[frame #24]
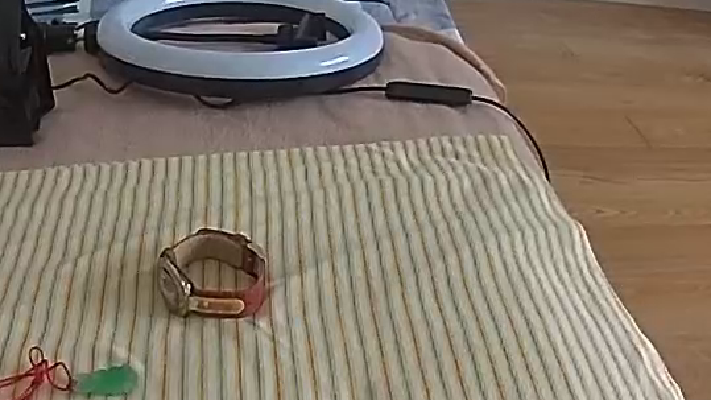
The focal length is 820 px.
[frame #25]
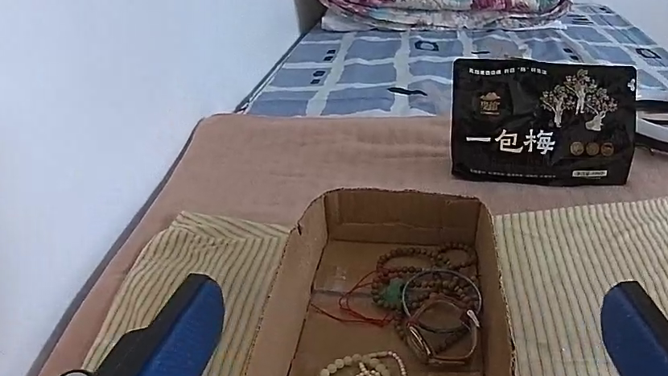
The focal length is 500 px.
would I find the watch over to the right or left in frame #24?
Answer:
Left.
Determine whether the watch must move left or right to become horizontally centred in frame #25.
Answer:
Left.
